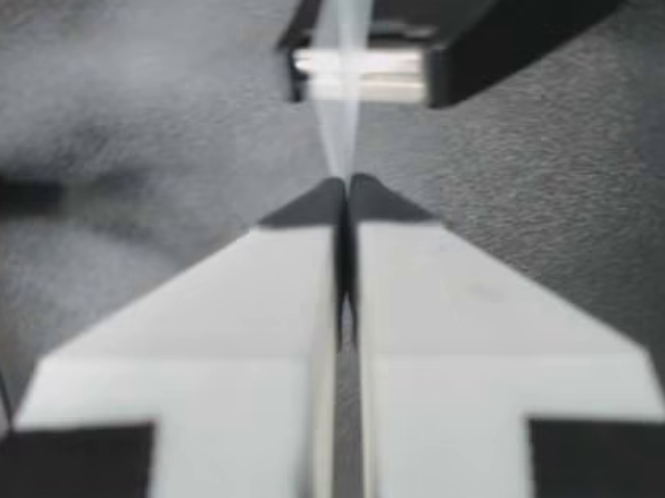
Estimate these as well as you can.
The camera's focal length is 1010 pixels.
Which would the camera see as farther away: pixel (418, 151) or pixel (135, 214)? Answer: Pixel (135, 214).
Pixel (613, 30) closer than 10 cm to the lens? (Y/N) Answer: N.
What's the distance from my viewpoint to pixel (108, 240)? Answer: 33.5 cm.
